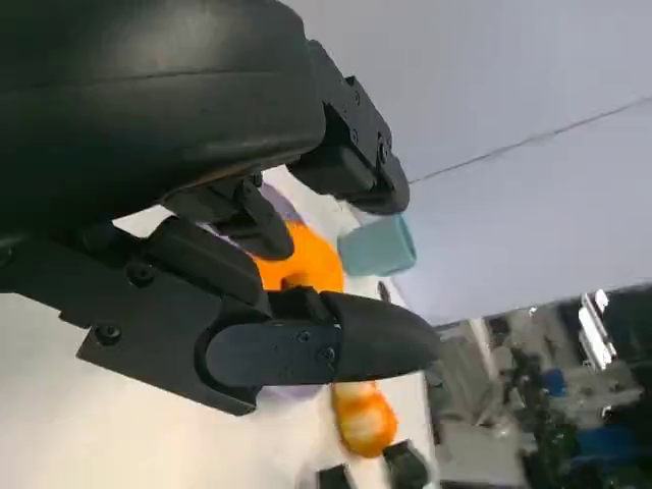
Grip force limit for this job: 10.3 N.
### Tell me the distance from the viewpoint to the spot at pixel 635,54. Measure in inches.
18.9

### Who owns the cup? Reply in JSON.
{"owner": null, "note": "can't tell from the photo"}

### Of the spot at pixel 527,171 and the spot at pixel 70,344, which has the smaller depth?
spot at pixel 70,344

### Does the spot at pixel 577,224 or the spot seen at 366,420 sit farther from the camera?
spot at pixel 577,224

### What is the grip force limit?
The grip force limit is 10.3 N.

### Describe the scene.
Black robotic gripper fingers reach over a white table, partly hiding a bright orange object. Other items are nearby on the table, with a pale wall or panel behind it. A blurry, cluttered area is visible at the lower right.

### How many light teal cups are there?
There is one light teal cup.

